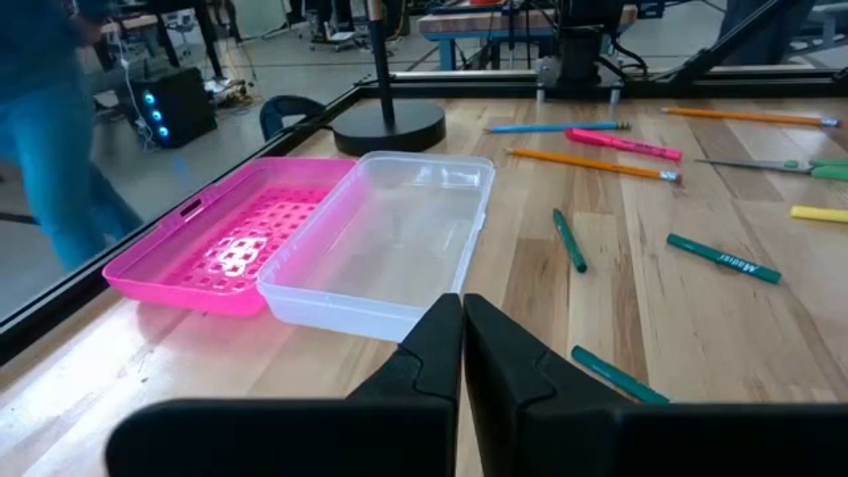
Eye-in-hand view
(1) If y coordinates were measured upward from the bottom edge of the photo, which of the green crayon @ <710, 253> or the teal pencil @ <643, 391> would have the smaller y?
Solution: The teal pencil.
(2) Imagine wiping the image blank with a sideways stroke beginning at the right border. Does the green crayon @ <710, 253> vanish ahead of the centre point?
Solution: Yes.
